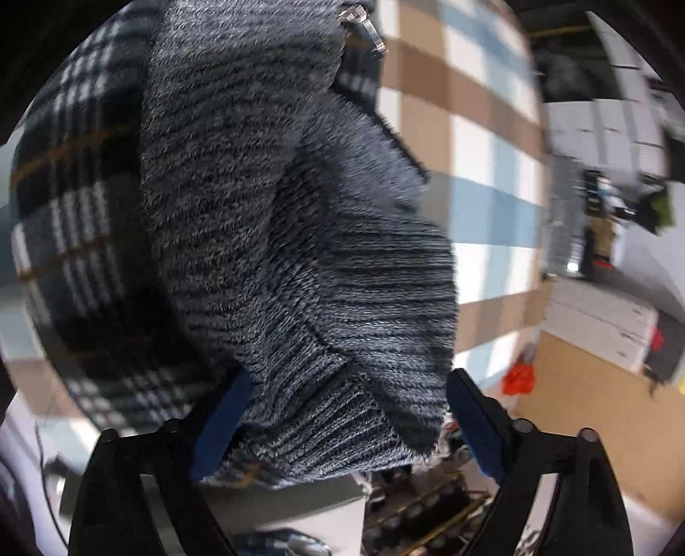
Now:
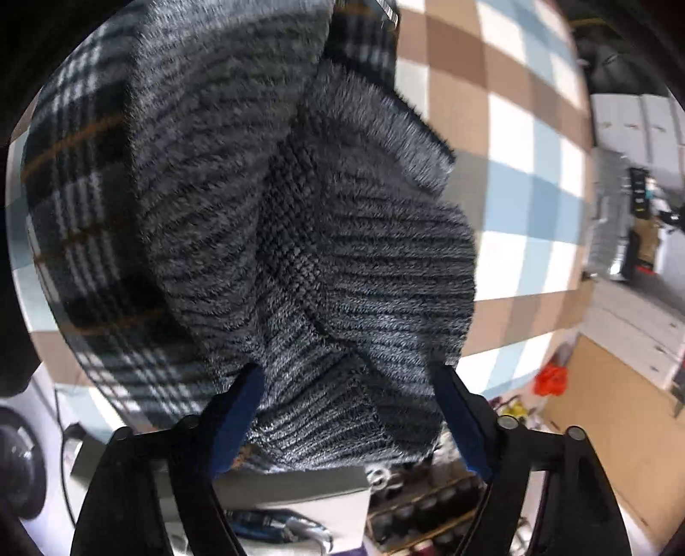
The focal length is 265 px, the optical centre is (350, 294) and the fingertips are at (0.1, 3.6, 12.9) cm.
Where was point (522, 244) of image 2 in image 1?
[485, 252]
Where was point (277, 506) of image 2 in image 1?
[278, 525]
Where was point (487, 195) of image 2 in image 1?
[452, 209]
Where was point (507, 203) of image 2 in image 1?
[470, 215]
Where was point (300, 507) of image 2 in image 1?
[300, 524]
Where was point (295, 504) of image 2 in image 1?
[295, 522]
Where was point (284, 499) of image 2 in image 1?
[285, 517]
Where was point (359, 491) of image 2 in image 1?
[355, 500]
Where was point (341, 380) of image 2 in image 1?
[345, 389]
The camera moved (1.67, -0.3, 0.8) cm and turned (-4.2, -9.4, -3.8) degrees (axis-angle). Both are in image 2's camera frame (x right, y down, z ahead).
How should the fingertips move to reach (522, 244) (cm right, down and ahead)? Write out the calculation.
Same point in image 1: (485, 252)
Lens distortion: too large to triangulate
Depth by eye ≈ 18.6 cm
Right of the camera ≈ 14.5 cm
Down from the camera ≈ -4.2 cm
Offset = (right, down, depth) − fingertips = (14.5, -4.2, 18.6) − (0.1, 3.6, 12.9) = (14.4, -7.8, 5.7) cm
Would closing now pinch that exact spot? no
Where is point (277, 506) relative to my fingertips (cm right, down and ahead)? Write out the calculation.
Same point in image 1: (278, 525)
Lens distortion: too large to triangulate
Depth by eye ≈ 19.2 cm
Right of the camera ≈ -7.1 cm
Down from the camera ≈ 20.9 cm
Offset = (right, down, depth) − fingertips = (-7.1, 20.9, 19.2) − (0.1, 3.6, 12.9) = (-7.2, 17.3, 6.3) cm
Would closing now pinch that exact spot? no
